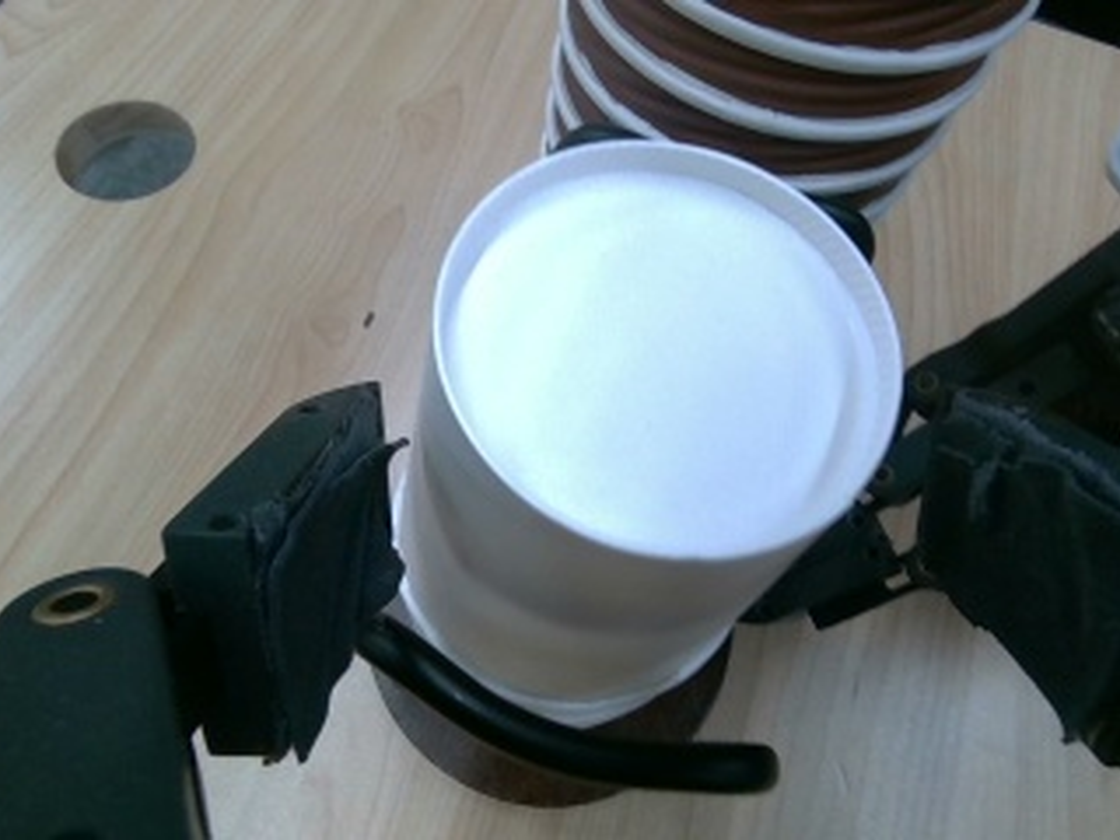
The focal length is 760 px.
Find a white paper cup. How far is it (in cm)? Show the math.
Position in the image: (659, 393)
Endpoints: (446, 262), (782, 570)
Span in pixels = sqrt((782 - 446)**2 + (570 - 262)**2) = 456 px
Actual span ~ 6.3 cm
Depth = focal length * actual span / span in pixels = 760 * 6.3 / 456 = 10.5 cm
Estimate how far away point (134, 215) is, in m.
0.276
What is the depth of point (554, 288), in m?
0.109
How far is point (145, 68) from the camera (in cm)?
30.5
